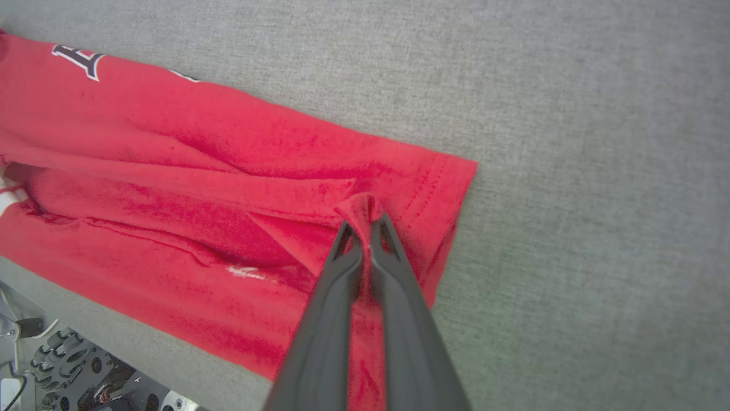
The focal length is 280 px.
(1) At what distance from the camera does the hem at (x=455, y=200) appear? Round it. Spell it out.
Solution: Twelve centimetres.
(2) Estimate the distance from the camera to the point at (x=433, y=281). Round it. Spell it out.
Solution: Twelve centimetres.
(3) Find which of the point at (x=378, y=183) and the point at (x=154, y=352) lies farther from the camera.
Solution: The point at (x=154, y=352).
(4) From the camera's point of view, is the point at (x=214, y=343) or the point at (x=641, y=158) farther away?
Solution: The point at (x=214, y=343).
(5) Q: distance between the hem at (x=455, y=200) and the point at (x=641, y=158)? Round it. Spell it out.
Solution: Eight centimetres.
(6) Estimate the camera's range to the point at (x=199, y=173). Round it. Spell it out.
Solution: Fifteen centimetres.
